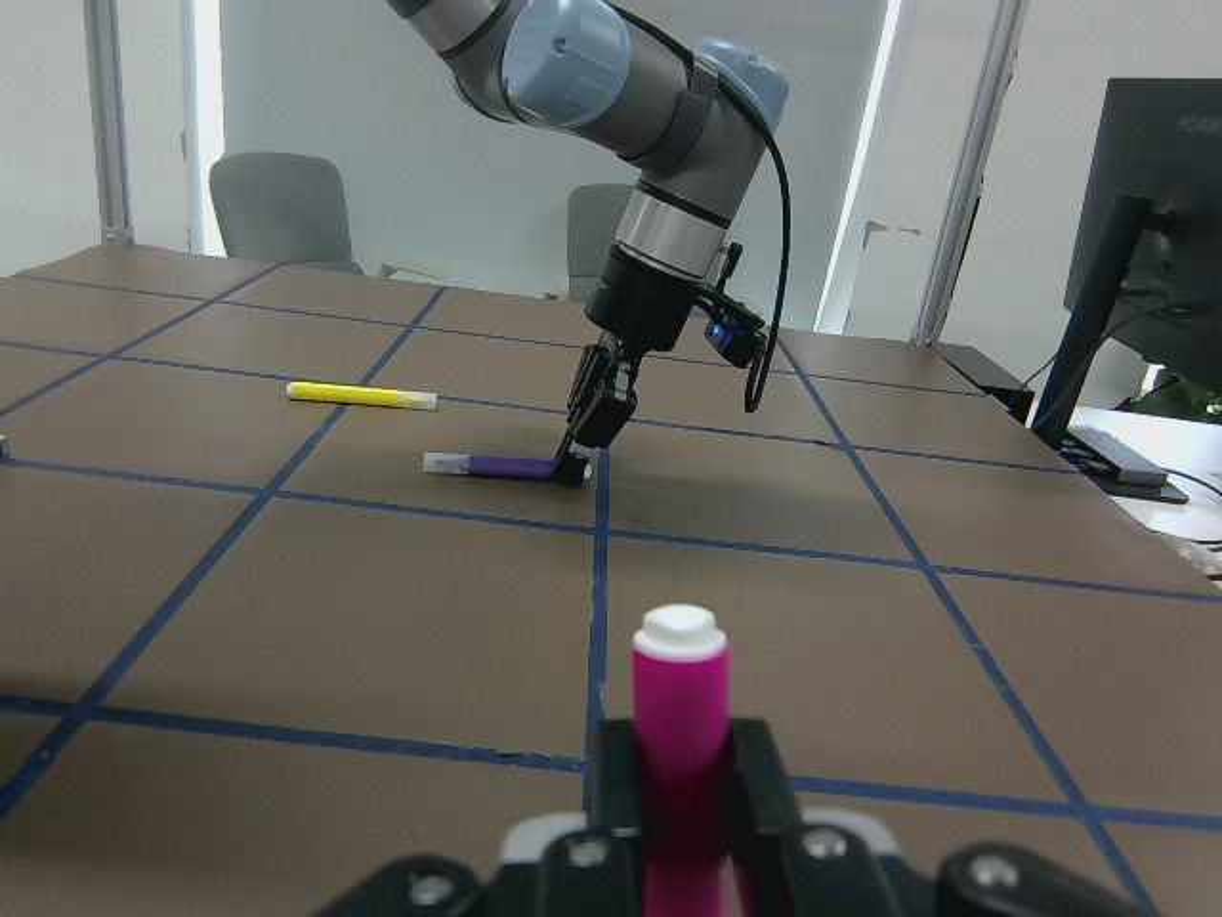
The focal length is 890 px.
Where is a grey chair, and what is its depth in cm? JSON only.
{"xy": [275, 211], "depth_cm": 194.3}
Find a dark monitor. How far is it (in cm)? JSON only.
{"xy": [1165, 190], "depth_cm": 104.2}
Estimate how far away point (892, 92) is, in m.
2.026
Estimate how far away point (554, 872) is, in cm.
11.0
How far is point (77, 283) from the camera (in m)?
1.055
